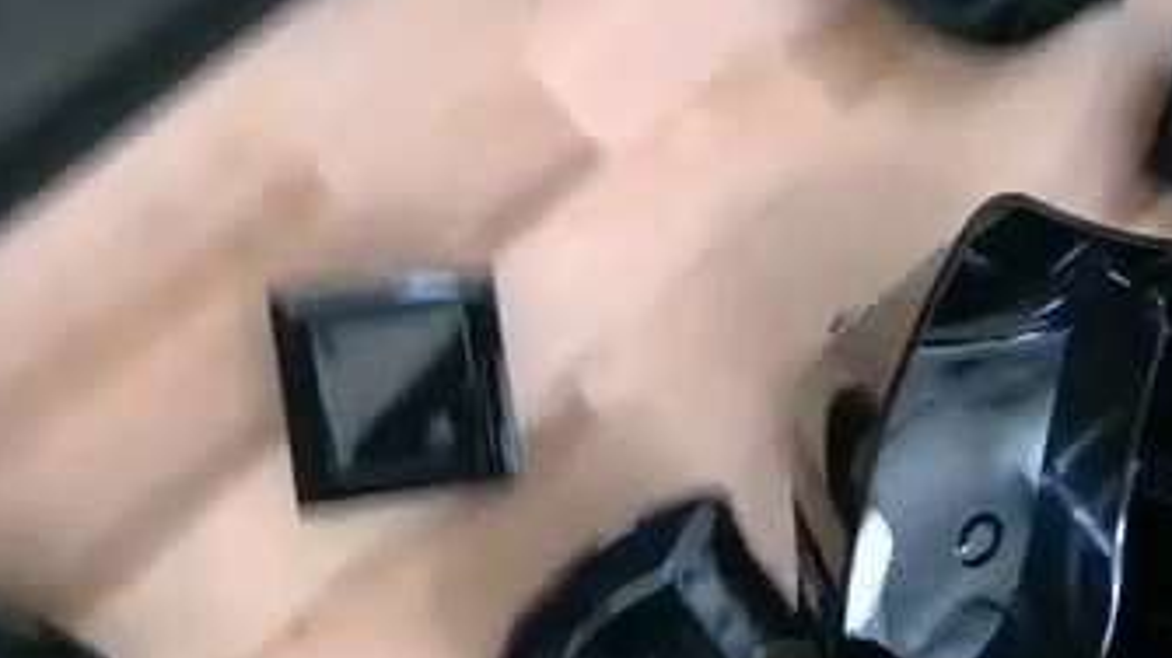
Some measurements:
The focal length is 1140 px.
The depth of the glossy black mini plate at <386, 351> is 32.5 centimeters.
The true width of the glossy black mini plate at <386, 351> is 6.0 centimeters.
